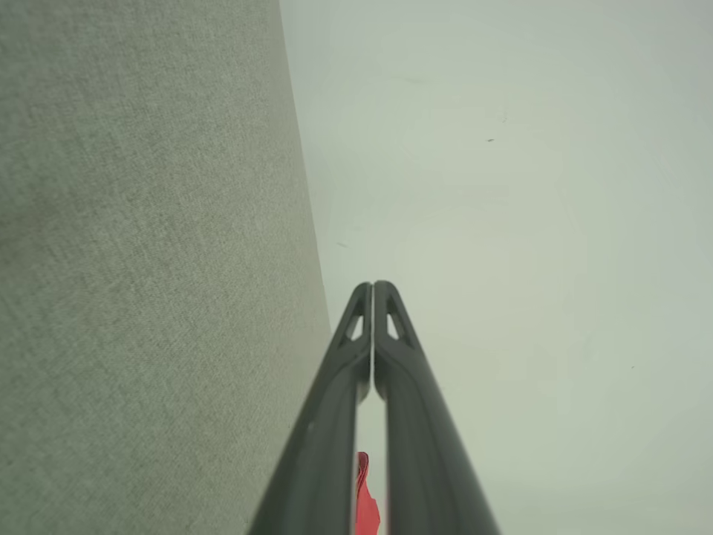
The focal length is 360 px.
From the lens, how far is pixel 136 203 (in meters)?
0.173

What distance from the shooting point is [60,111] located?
5.54 inches

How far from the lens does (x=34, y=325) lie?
0.131m

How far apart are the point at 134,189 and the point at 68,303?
0.198 feet

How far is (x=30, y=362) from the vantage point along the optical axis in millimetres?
129

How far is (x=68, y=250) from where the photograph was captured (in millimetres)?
144

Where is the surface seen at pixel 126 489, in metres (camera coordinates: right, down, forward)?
(-0.111, 0.107, 0.167)

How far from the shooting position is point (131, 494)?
16.9cm

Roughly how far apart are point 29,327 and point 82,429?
5.1 centimetres

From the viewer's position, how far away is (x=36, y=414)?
0.131m

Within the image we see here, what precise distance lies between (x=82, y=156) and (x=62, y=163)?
0.011 m

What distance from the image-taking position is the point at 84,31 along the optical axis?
15.0cm

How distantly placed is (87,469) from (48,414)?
1.34 inches

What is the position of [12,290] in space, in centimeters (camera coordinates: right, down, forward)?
(-12.0, 0.8, 12.4)
